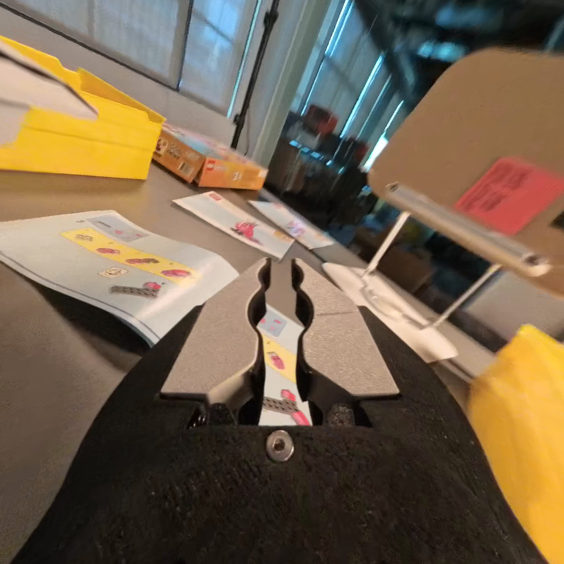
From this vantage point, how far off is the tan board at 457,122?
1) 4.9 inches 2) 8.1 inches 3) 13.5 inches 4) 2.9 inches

3

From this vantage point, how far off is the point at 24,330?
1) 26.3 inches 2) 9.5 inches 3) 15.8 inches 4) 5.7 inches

4

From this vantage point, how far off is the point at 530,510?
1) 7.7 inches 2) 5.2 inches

2

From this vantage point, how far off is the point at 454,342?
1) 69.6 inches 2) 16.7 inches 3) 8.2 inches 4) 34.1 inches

2

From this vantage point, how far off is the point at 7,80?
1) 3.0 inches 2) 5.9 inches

2

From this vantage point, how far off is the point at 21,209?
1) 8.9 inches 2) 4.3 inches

1

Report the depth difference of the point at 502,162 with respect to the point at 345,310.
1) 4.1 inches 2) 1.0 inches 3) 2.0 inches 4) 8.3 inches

4

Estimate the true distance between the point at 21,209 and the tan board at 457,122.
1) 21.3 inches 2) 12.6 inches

1

